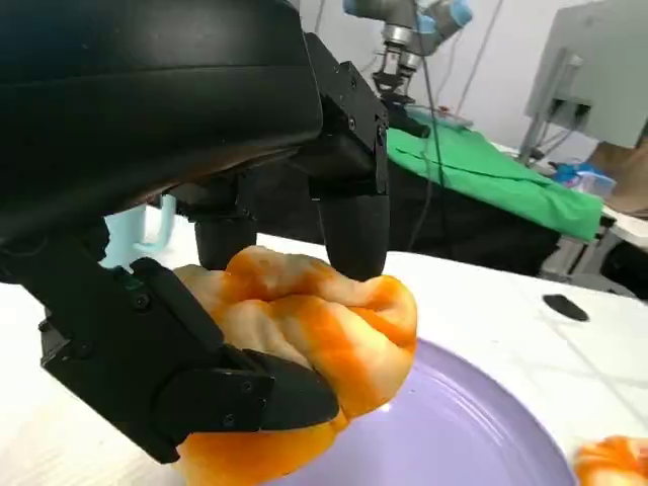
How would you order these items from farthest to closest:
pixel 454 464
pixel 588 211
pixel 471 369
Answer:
pixel 588 211, pixel 471 369, pixel 454 464

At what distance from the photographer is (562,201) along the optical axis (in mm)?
732

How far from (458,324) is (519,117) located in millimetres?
1995

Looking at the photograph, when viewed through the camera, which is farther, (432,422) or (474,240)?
(474,240)

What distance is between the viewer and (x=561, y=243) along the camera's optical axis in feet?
2.50

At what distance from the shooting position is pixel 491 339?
1.330 ft

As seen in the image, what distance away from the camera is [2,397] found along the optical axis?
214 mm

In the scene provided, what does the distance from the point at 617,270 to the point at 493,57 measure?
114.8 cm

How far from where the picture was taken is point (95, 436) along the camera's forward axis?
0.683 feet

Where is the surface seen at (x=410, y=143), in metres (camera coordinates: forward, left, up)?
(0.811, -0.165, 0.206)

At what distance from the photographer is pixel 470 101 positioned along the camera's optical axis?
203.6 centimetres

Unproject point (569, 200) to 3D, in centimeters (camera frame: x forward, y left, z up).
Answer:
(74.1, -45.0, 8.2)

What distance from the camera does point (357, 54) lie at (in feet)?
6.28

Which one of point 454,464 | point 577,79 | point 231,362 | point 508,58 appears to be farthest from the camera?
point 508,58

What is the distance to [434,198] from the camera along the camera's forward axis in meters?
0.72

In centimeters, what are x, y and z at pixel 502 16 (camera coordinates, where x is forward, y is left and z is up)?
(186.3, -81.9, 108.2)

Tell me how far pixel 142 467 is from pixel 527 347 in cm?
36.5

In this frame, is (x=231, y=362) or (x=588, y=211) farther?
(x=588, y=211)

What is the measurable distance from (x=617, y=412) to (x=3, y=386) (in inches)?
18.03

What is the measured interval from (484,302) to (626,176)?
0.84 m

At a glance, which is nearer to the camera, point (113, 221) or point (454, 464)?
point (454, 464)

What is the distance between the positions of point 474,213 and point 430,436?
1.768ft

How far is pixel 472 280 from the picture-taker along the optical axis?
1.739 ft
